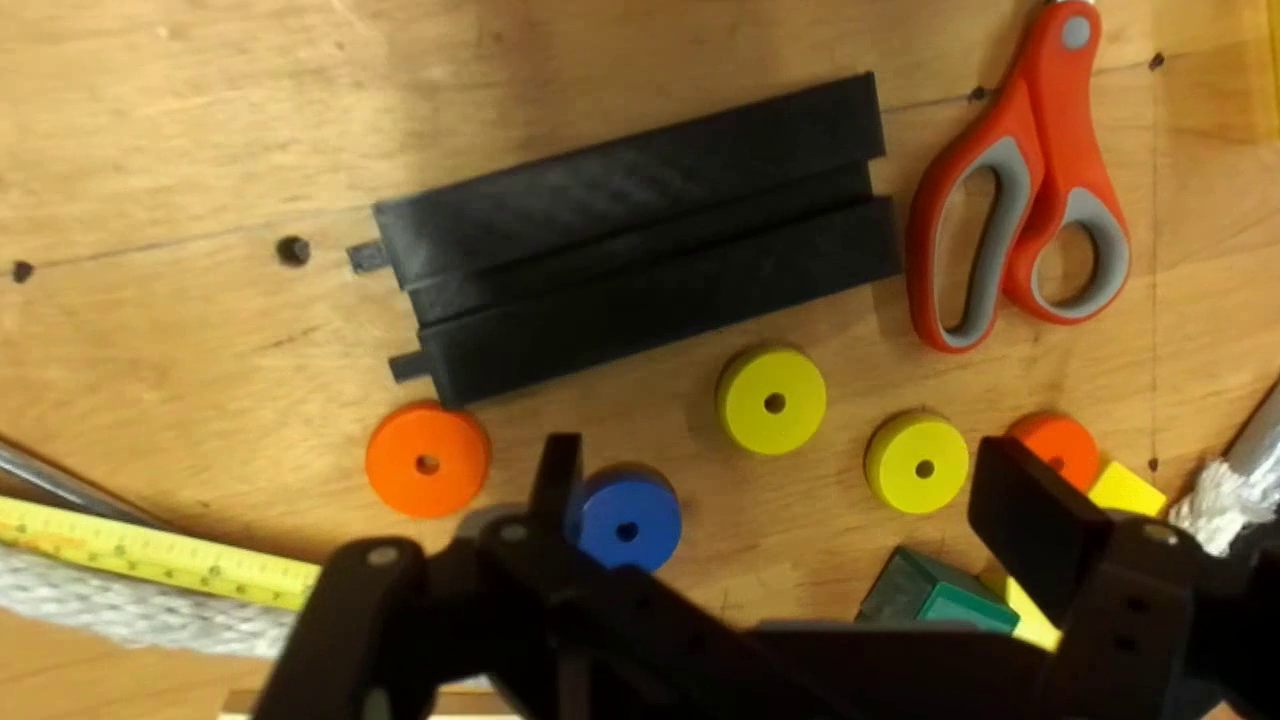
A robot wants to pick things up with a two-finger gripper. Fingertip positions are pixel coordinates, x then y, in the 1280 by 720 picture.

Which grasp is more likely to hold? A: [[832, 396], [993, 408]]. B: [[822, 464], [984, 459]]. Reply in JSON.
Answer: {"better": "B", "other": "slips"}

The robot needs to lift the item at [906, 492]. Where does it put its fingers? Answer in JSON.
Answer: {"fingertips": [[859, 521], [955, 388]]}

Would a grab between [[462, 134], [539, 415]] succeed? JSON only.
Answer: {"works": true}

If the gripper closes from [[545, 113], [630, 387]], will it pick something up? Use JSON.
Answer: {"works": true}

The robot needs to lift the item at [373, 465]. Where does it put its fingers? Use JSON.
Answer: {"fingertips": [[573, 109], [648, 378]]}

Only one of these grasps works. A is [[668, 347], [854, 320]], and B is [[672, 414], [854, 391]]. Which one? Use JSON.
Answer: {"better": "B", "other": "slips"}

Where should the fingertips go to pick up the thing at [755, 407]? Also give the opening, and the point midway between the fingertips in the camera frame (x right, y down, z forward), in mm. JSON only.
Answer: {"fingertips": [[711, 461], [820, 326]], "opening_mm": 59, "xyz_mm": [42, 11, 250]}

